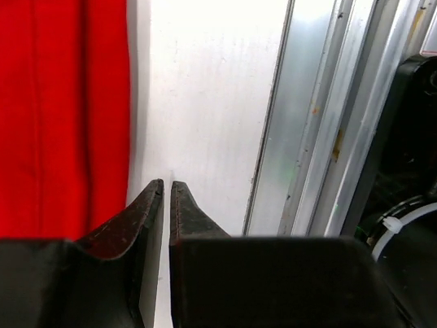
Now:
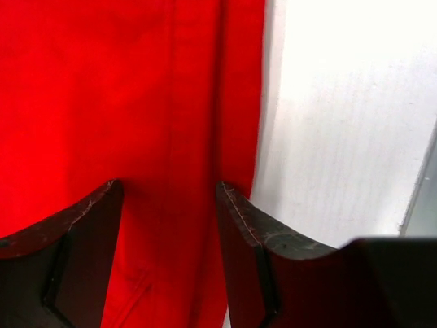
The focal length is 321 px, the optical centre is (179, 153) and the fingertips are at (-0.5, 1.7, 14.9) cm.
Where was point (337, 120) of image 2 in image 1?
[196, 92]
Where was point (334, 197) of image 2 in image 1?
[201, 160]
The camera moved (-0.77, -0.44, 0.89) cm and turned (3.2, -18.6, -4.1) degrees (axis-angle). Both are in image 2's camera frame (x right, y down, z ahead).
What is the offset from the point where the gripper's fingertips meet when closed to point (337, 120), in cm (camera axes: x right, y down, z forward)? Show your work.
In image 1: (196, 92)
Lens distortion: small
Corrected for the turn = (196, 92) rotated by (-3.2, 18.6, 4.1) degrees = (310, 112)
Disparity in x = 310 − 337 = -27 px
Pixels from centre = 310 − 179 = 131 px
Depth = (focal length × move right − pixels from centre × move ahead) / disparity = (321 × (-0.77) − 131 × 0.89) / (-27) = (-247.17 − 116.59) / (-27) = -363.76 / (-27) = 13.5 cm
Right of the camera = (x − centre x) × depth / focal length = (337 − 179) × 13.5 / 321 = 6.6 cm
Down from the camera = (y − centre y) × depth / focal length = (120 − 153) × 13.5 / 321 = -1.4 cm
From the fingertips = (right, down, depth) − fingertips = (6.6, -1.4, 13.5) − (-0.5, 1.7, 14.9) = (7.1, -3.1, -1.4) cm
Between the fingers? no
